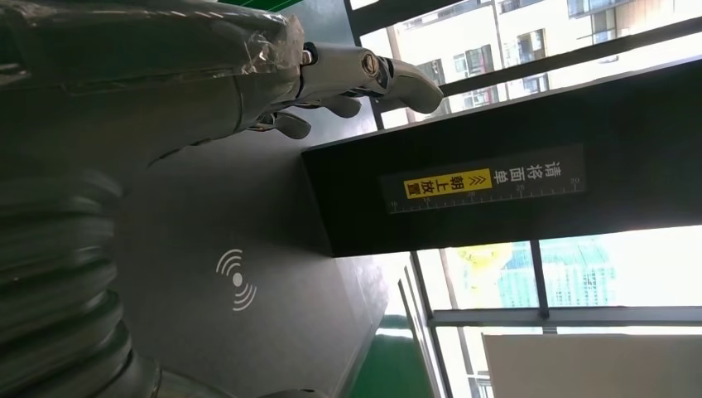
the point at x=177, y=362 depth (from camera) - 24 centimeters
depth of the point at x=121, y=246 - 22 centimeters
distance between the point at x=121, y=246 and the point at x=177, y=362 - 9 centimeters
